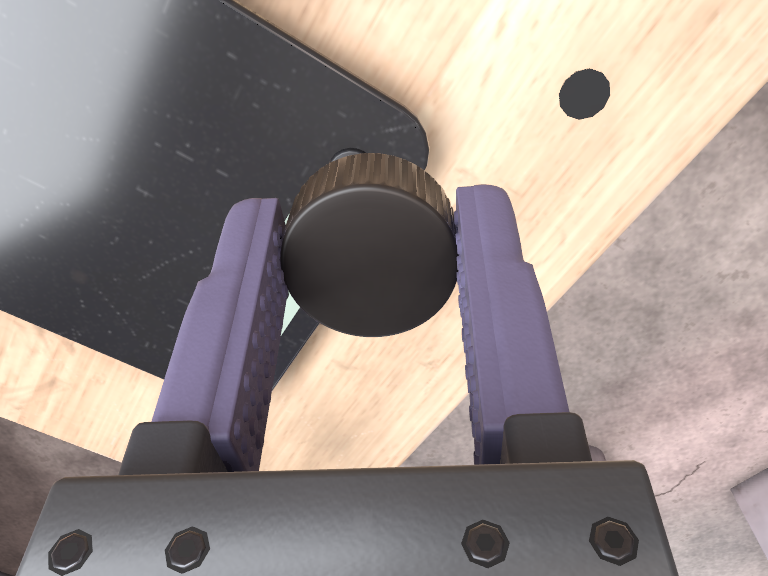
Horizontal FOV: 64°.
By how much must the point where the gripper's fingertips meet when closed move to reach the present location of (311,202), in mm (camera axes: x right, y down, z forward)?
(-11, -2, -15)

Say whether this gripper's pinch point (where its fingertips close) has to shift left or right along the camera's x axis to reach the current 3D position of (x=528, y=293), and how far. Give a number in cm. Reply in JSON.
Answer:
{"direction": "right", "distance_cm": 2.6}

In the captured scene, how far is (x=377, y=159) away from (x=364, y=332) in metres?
0.04

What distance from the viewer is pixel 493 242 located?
0.11 metres

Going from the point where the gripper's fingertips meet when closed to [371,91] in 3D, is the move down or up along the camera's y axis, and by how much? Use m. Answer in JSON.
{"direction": "up", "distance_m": 0.054}

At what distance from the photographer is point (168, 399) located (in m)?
0.09

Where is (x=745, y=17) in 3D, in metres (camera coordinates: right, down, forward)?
(0.125, -0.094, 0.213)

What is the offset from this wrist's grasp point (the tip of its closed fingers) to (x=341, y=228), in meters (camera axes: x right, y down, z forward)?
(-0.005, 0.003, -0.013)

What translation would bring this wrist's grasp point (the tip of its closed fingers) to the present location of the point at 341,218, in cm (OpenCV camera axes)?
(-0.5, 0.1, -1.4)

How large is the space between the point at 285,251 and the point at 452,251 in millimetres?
32

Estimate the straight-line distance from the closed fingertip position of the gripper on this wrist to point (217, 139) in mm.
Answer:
117

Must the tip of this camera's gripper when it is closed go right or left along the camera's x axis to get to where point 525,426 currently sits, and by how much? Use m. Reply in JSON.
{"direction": "right", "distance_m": 0.022}

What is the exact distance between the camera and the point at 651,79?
0.740 feet

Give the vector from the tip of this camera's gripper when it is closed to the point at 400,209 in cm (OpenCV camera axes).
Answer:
(0.6, -0.1, -1.6)

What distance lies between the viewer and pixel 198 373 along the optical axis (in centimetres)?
9.4

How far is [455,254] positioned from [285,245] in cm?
3.3

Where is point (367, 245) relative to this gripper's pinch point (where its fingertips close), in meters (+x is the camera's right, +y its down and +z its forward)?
(0.000, 0.006, -0.011)

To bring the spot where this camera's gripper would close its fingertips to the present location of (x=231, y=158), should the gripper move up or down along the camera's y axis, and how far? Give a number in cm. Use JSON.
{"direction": "up", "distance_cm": 3.4}

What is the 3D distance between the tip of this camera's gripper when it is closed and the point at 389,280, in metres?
0.01

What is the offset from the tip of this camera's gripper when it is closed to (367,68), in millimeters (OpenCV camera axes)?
(-3, -67, 96)
